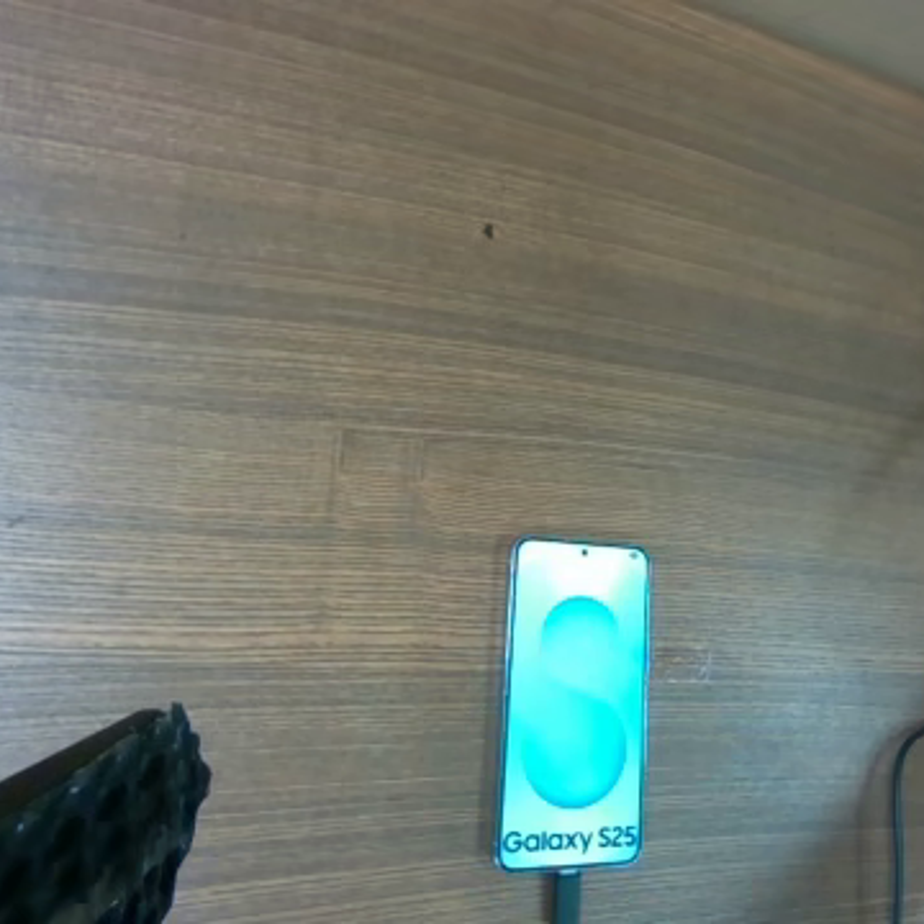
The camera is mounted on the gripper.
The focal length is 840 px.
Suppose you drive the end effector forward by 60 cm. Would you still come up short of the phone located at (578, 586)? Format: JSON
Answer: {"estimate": false}
